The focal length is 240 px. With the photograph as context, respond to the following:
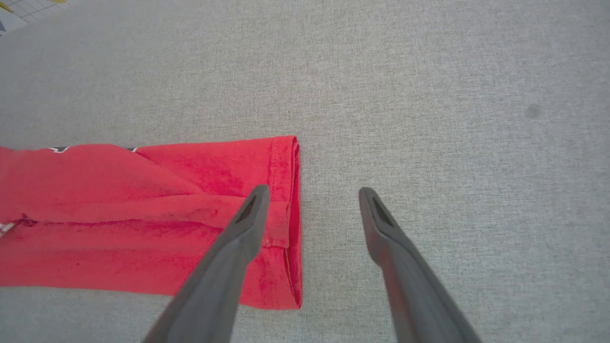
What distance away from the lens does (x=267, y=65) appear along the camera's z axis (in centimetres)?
20.7

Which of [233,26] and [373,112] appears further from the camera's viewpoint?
[233,26]

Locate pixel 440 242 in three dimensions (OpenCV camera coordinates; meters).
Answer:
(0.087, 0.047, 0.151)

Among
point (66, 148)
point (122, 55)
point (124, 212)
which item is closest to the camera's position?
point (124, 212)

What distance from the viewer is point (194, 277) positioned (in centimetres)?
6.3

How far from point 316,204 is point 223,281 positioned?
11.1 cm

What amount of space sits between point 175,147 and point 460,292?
0.760 ft

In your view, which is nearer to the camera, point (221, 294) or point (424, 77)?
point (221, 294)

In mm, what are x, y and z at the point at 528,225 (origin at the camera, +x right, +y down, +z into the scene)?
(140, 35, 143)

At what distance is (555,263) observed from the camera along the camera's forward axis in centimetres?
13.6

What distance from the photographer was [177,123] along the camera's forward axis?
21.2 centimetres

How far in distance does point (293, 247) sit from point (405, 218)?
0.078 m

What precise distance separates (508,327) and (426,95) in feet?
0.517

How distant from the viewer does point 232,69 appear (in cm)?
21.5

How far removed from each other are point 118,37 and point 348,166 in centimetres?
31.3

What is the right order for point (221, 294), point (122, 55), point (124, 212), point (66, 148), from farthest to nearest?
point (122, 55) > point (66, 148) > point (124, 212) > point (221, 294)

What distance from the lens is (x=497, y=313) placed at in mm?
137

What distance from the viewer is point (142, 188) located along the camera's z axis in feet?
0.616

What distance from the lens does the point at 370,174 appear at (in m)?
0.168

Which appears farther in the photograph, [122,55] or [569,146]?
[122,55]

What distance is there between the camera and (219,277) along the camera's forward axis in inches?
2.55

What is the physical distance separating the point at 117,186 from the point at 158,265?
0.244ft

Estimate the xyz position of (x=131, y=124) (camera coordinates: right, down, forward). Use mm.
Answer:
(-168, -45, 223)
